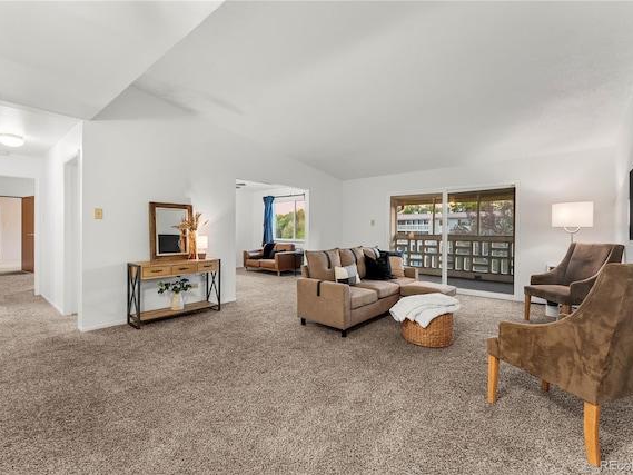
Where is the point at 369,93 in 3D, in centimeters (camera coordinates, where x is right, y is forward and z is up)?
(62, 372, 166)

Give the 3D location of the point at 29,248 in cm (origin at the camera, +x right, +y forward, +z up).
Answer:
(-695, 777, -27)

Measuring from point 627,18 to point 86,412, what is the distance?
15.1ft

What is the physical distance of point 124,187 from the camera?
3.94 meters

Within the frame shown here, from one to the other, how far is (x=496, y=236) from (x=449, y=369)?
11.8ft

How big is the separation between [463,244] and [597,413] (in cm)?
445

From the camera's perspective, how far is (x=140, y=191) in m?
4.08

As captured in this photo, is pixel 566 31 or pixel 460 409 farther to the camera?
pixel 566 31

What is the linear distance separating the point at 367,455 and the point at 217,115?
14.5 ft

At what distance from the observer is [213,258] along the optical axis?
486 centimetres

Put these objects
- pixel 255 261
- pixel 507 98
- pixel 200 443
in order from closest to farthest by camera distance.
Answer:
pixel 200 443 → pixel 507 98 → pixel 255 261

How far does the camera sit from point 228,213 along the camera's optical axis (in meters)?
5.04

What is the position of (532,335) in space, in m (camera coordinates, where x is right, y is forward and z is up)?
(1.25, 1.87, -0.57)

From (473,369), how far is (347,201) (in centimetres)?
514

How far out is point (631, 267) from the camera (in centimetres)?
145

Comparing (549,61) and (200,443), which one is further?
(549,61)

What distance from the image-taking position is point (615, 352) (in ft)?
5.07

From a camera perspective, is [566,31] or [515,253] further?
[515,253]

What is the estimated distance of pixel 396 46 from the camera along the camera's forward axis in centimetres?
282

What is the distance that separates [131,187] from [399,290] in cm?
369

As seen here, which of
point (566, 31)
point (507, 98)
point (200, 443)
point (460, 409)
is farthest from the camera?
point (507, 98)

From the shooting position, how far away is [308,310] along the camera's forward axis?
3.80m

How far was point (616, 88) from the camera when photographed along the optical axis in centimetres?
319
